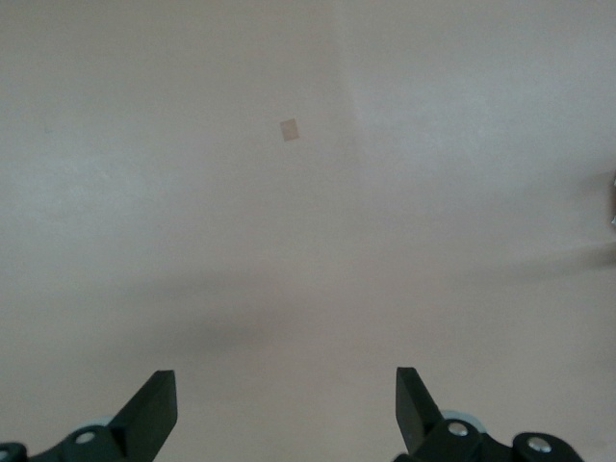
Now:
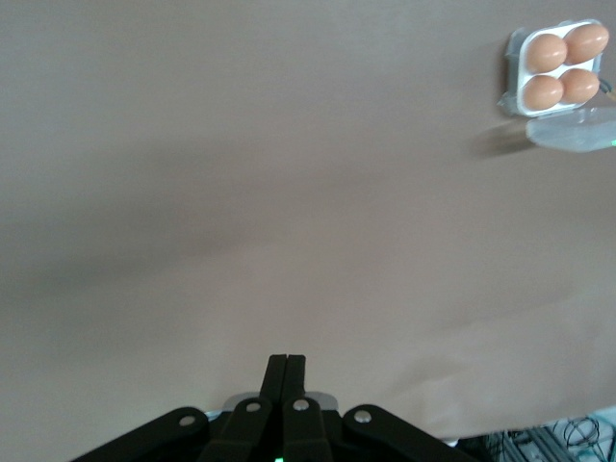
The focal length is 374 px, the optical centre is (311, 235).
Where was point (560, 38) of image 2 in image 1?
out of view
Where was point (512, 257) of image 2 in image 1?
out of view
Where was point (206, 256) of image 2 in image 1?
[345, 341]
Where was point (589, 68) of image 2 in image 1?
out of view
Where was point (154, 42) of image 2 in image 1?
[334, 169]
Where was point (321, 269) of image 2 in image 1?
[447, 365]
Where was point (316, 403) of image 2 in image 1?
on the gripper
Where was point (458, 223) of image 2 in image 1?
[582, 331]
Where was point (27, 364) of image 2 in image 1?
hidden
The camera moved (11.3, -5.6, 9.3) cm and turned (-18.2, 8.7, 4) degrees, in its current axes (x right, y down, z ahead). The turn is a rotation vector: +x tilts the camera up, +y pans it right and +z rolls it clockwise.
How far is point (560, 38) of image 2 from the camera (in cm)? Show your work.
In image 1: out of view, so can't triangulate
Depth ≈ 43.2 cm
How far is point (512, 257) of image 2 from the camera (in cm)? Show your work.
In image 1: out of view, so can't triangulate
Depth ≈ 60.2 cm
